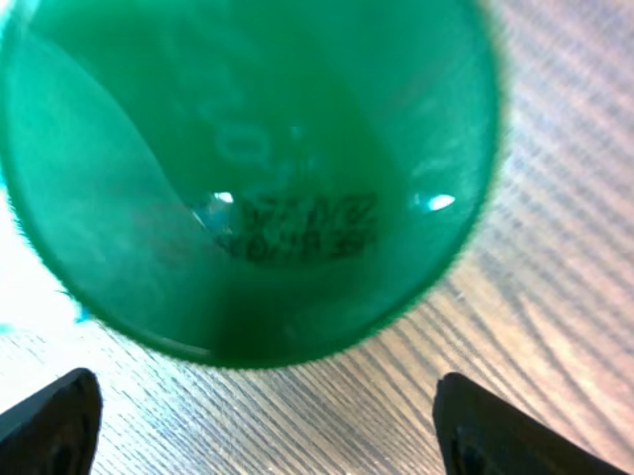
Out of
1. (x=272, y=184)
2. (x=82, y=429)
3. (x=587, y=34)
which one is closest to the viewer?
(x=82, y=429)

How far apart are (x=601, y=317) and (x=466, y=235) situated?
0.052 metres

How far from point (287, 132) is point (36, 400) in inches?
3.23

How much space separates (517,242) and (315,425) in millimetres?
91

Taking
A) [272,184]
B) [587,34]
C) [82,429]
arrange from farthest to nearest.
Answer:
[587,34], [272,184], [82,429]

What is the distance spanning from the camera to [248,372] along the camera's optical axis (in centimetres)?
14.8

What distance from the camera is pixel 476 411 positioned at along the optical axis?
0.080 metres

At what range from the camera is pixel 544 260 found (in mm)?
144

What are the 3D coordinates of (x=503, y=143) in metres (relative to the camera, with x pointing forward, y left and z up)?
(0.137, -0.057, 0.029)

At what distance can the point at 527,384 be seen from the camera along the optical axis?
151 mm

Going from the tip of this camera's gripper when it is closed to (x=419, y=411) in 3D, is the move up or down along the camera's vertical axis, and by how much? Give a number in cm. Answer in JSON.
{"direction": "down", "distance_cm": 2.5}

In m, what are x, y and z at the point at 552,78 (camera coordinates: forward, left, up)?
(0.135, -0.070, 0.048)

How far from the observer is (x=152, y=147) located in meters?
0.104

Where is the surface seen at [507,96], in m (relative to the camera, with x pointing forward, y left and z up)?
(0.135, -0.057, 0.042)

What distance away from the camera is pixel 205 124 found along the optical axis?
10.8cm

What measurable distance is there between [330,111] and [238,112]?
0.082ft

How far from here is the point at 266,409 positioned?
0.493 feet

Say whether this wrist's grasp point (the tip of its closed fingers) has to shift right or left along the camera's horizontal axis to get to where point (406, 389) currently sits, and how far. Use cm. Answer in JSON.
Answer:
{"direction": "right", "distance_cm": 4.0}

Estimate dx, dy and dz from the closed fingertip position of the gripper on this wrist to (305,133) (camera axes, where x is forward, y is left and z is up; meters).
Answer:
(0.020, -0.007, 0.062)

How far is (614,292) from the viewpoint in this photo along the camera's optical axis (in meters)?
0.147

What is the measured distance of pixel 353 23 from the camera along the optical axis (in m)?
0.119

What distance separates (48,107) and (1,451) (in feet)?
0.253

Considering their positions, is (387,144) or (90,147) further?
(387,144)

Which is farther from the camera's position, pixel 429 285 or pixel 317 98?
pixel 429 285

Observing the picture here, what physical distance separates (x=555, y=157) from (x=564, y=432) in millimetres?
93

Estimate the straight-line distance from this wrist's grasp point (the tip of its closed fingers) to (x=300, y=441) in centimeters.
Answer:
7.0

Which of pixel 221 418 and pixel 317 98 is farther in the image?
pixel 221 418
